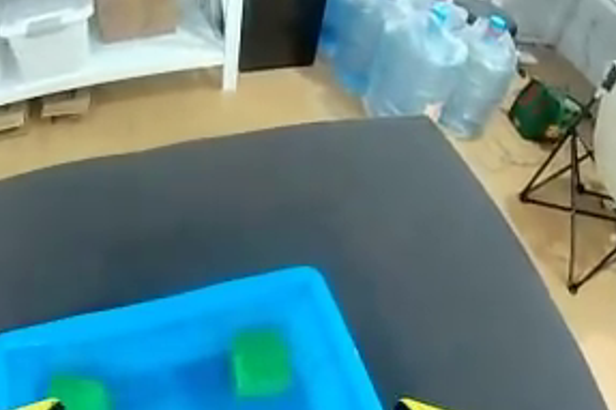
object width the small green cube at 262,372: 0.032 m
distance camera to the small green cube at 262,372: 0.236 m
